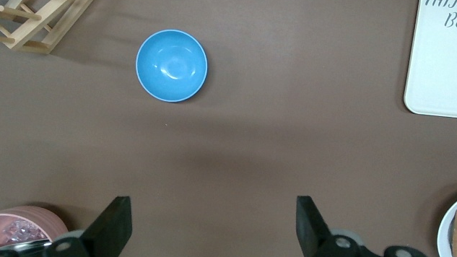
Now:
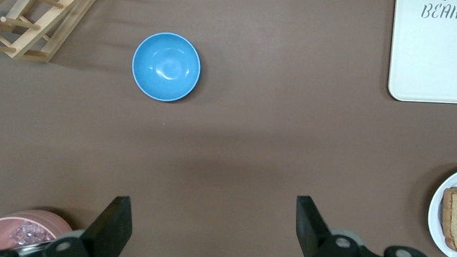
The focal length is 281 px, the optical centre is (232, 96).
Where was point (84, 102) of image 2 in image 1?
[84, 97]
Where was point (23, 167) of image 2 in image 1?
[19, 161]
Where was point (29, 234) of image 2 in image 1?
[23, 230]
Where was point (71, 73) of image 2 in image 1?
[72, 66]
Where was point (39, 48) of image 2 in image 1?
[40, 39]
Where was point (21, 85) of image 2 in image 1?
[20, 76]
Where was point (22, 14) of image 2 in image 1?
[23, 3]
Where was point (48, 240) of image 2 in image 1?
[42, 237]
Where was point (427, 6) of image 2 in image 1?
[452, 15]
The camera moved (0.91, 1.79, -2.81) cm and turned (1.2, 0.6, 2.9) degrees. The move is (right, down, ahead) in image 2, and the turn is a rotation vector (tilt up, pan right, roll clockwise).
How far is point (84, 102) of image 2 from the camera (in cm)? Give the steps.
Same point in image 1: (84, 97)
Lens distortion: small
With the camera's turn undone = (84, 97) rotated by (-1.2, -0.6, -2.9) degrees = (81, 111)
Shift in y = 111 - 102 = 9 px, too small to triangulate
Estimated depth ≈ 60.8 cm
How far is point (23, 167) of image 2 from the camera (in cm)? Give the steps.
Same point in image 1: (19, 161)
Lens distortion: small
With the camera's turn undone = (19, 161) rotated by (-1.2, -0.6, -2.9) degrees = (17, 179)
Shift in y = 179 - 167 = 12 px
Pixels from centre = 179 - 96 = 83 px
Depth = (focal length · move down - pixels from centre · move ahead) / shift = (281 · 1.79 - 83 · (-2.81)) / 12 = (502.99 - (-233.23)) / 12 = 736.22 / 12 = 61.4 cm
